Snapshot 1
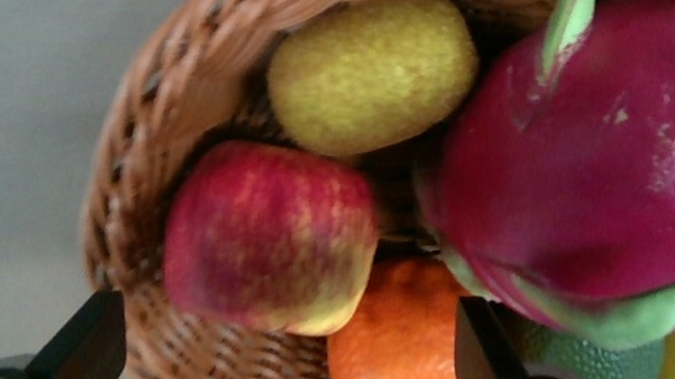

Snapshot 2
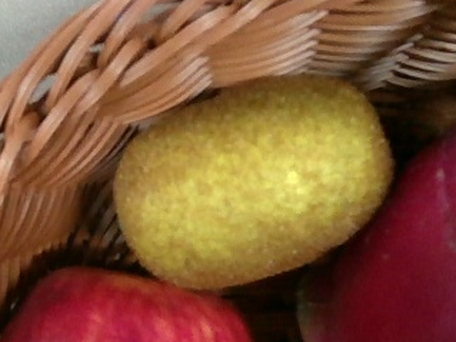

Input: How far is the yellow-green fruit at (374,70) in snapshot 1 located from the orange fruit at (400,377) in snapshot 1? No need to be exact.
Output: 11 centimetres.
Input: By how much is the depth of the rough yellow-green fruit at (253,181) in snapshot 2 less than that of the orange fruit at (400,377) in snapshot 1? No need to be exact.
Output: 8 centimetres.
